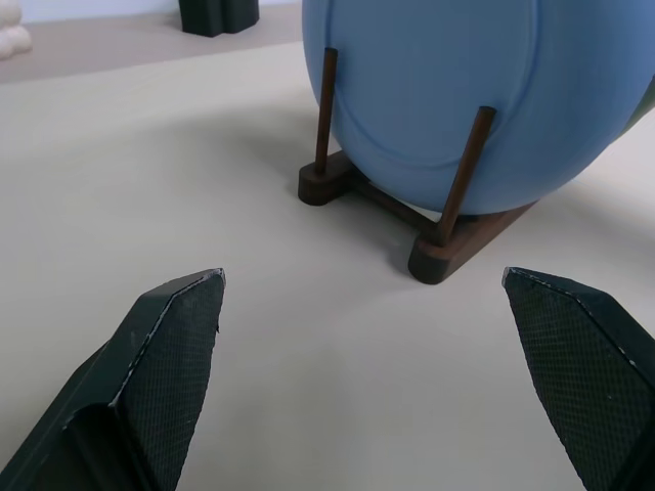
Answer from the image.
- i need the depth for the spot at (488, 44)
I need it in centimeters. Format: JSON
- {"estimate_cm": 16.4}
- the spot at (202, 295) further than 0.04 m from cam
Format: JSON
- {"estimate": true}
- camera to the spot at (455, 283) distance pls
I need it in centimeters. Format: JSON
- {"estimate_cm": 22.1}
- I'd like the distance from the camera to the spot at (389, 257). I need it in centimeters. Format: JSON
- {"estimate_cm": 23.3}
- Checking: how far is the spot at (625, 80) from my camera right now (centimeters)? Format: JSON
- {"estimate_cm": 15.4}
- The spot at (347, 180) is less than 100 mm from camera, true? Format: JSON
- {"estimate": false}
